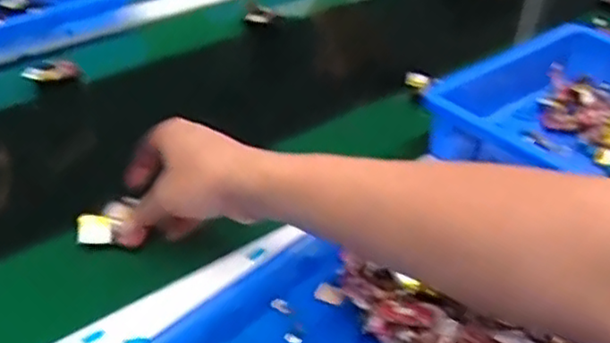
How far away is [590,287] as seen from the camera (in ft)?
1.08

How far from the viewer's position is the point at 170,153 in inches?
17.89

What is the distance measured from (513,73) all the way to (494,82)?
0.02 metres

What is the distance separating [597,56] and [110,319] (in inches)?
20.27

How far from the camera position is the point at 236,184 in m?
0.42

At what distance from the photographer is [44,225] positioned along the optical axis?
1222mm

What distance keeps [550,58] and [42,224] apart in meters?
0.93

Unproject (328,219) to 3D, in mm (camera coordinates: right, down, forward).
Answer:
(14, 29, 401)

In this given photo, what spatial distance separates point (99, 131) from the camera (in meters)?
0.90

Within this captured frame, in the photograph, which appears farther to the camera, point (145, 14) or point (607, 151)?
point (145, 14)

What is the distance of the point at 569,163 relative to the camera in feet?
1.96

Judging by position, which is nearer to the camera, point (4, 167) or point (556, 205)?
point (556, 205)

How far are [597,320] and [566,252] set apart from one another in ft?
0.11

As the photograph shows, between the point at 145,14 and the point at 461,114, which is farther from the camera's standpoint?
the point at 145,14

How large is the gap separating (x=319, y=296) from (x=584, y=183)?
198 mm

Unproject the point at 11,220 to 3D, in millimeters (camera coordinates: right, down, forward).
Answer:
(-537, 90, 1190)

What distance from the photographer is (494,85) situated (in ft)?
2.23

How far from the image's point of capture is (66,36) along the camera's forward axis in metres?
0.75

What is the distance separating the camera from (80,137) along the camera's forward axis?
2.990 ft

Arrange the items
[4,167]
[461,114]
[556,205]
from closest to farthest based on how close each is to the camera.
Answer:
[556,205] < [461,114] < [4,167]

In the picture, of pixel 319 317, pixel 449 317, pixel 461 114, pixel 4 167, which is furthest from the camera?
pixel 4 167

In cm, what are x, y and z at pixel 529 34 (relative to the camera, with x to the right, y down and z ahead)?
(52.5, -32.3, 162.5)

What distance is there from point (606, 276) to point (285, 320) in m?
0.20
